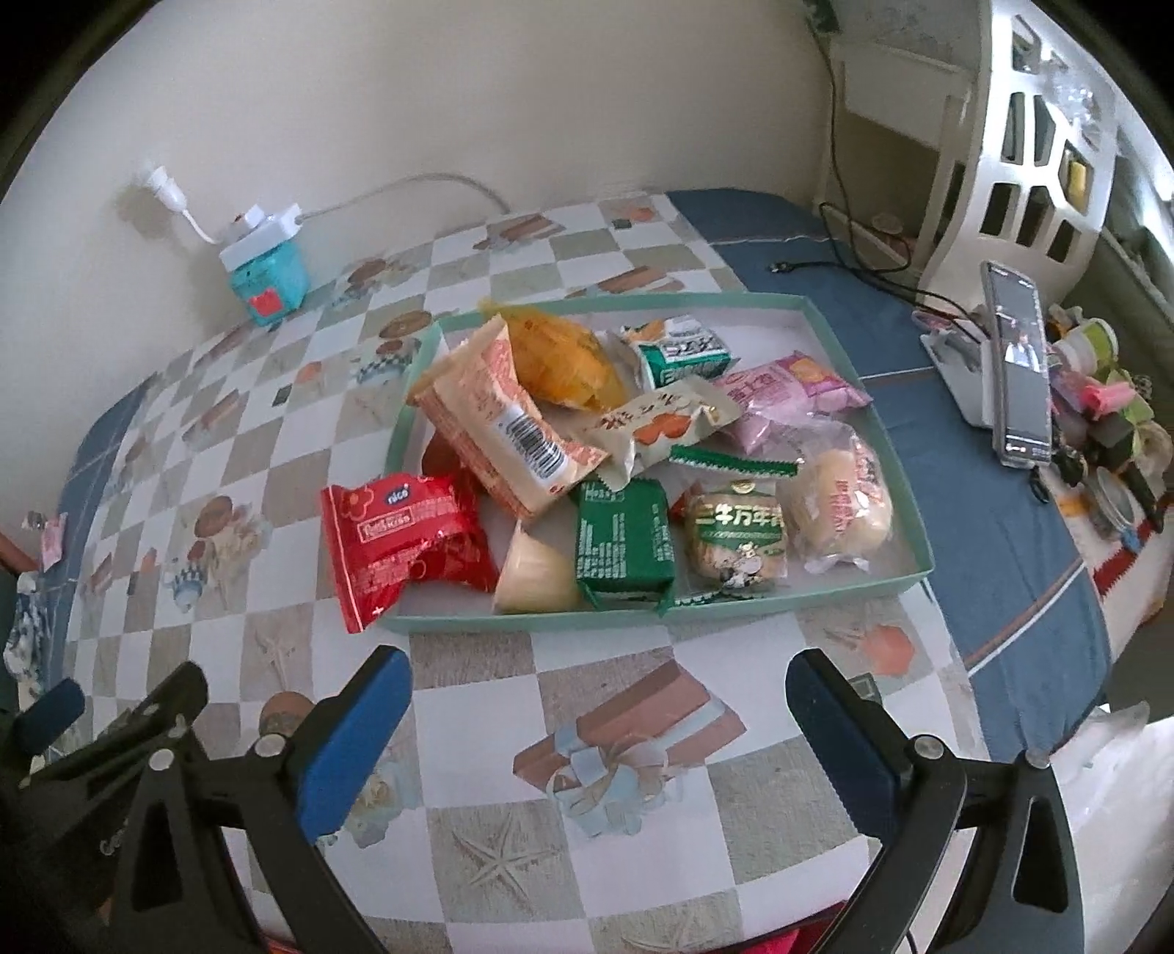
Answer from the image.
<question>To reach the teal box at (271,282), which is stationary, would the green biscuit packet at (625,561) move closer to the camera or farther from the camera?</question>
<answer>farther</answer>
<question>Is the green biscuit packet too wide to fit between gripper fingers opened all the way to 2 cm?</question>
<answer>yes</answer>
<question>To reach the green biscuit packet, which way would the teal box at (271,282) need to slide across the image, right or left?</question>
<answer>right</answer>
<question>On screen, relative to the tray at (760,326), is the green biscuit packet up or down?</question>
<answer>down</answer>
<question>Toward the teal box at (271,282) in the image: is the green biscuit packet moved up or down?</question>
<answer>up</answer>
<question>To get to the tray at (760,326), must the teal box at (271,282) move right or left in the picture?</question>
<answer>right</answer>
